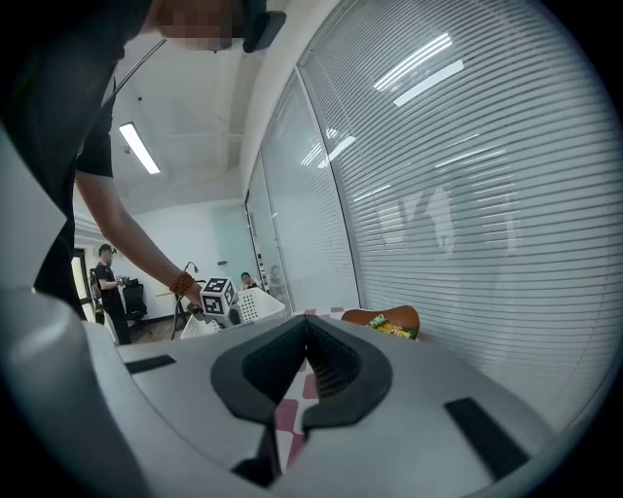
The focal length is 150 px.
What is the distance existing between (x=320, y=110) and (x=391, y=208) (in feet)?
2.316

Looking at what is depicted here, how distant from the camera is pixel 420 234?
0.423m

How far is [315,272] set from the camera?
3.515 feet

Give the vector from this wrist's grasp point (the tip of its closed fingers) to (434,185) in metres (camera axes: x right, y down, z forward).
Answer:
(0.380, -0.231, 0.241)

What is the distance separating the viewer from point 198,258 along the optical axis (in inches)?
111.99

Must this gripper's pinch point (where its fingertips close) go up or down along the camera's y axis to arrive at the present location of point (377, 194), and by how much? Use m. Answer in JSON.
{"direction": "up", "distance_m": 0.253}

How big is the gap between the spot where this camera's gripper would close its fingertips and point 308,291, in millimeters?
1201

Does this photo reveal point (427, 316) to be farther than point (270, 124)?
No

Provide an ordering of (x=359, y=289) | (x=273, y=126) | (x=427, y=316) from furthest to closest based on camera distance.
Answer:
(x=273, y=126), (x=359, y=289), (x=427, y=316)

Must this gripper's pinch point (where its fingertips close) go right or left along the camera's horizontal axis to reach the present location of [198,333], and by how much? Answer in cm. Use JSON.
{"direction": "left", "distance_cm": 30.1}

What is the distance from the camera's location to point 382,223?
1.800ft

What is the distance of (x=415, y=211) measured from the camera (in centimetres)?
42.3

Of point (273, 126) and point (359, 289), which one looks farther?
point (273, 126)

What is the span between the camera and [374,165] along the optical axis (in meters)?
0.518

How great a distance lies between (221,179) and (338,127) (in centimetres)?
374.9

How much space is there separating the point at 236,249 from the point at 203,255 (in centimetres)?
75.5

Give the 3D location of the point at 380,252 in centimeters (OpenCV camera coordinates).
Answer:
(29.0, 3.4, 58.1)

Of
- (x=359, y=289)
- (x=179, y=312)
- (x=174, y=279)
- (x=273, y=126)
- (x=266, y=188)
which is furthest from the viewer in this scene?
(x=179, y=312)

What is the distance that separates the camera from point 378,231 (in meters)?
0.574

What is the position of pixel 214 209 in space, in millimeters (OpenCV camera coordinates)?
(-2300, -835, 3119)

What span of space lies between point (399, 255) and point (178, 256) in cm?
394.3

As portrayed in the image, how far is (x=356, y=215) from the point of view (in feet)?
2.145

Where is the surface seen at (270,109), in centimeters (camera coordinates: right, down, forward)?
(-42.9, -143.4, 120.4)

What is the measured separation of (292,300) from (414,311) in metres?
1.463

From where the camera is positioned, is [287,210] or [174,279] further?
[287,210]

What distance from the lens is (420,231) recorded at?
420 millimetres

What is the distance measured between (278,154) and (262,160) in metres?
0.570
